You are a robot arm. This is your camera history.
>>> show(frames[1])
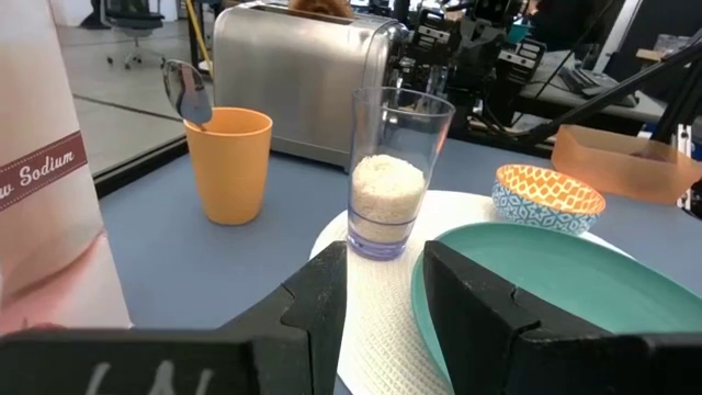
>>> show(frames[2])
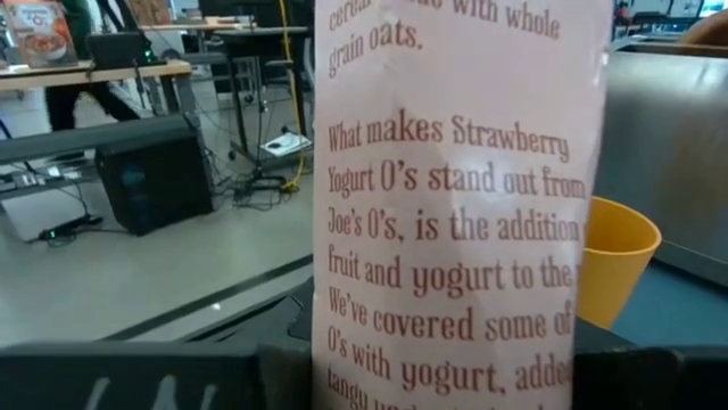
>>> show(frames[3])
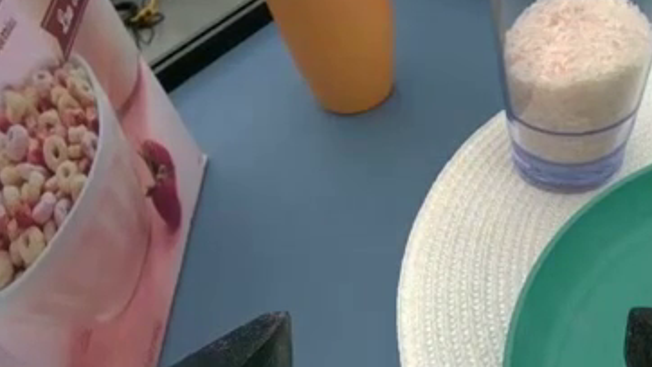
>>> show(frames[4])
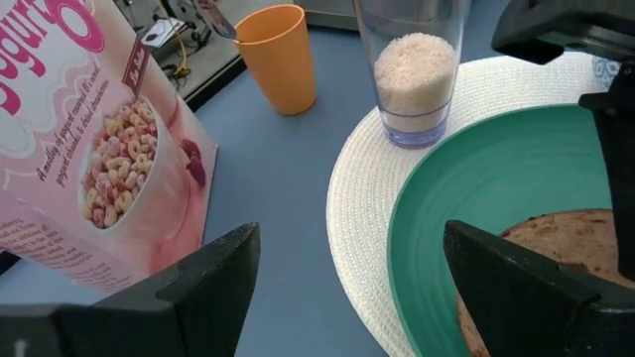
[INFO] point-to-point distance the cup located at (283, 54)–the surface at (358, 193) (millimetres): 162
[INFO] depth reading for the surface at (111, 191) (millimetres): 211
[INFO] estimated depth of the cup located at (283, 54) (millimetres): 327
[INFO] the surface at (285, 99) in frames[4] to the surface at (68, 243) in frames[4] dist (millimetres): 257
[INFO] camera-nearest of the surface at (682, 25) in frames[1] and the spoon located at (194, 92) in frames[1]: spoon located at (194, 92) in frames[1]
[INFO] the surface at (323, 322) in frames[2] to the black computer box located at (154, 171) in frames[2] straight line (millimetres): 2218
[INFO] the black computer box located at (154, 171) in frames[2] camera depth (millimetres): 1950
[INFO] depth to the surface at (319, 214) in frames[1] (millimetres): 411
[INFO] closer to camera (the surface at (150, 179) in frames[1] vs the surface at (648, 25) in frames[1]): surface at (150, 179) in frames[1]
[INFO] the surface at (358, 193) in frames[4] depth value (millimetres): 297
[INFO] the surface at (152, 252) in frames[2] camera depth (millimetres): 1868
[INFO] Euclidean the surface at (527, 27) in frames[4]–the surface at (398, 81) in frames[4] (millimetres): 148
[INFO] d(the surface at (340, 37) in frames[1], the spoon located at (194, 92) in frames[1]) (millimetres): 232
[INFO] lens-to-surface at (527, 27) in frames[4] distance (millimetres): 111
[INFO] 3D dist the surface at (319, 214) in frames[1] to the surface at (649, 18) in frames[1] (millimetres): 3781
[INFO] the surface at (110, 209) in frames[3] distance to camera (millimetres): 283
